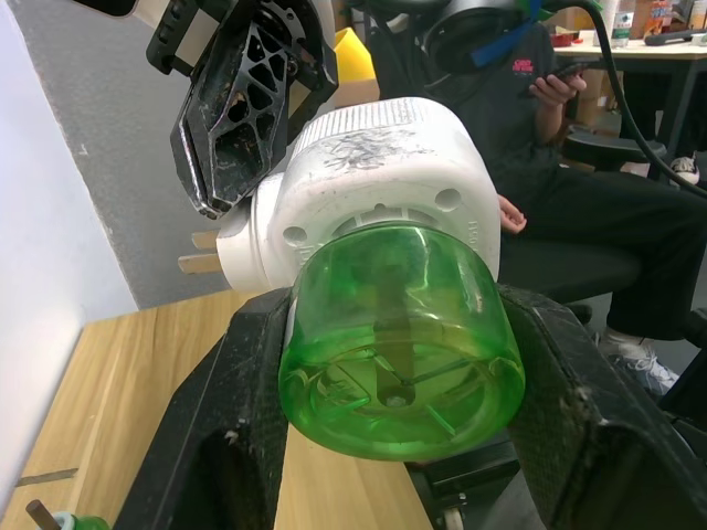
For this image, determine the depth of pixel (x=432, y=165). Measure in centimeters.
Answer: approximately 8.6 centimeters
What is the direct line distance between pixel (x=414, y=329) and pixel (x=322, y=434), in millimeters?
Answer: approximately 28 millimeters
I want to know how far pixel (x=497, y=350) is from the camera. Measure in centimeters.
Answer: approximately 6.8 centimeters
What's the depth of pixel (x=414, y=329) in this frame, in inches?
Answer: approximately 2.6 inches
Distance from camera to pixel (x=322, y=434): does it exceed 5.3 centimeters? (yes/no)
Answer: yes
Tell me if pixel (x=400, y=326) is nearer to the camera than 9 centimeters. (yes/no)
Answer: yes
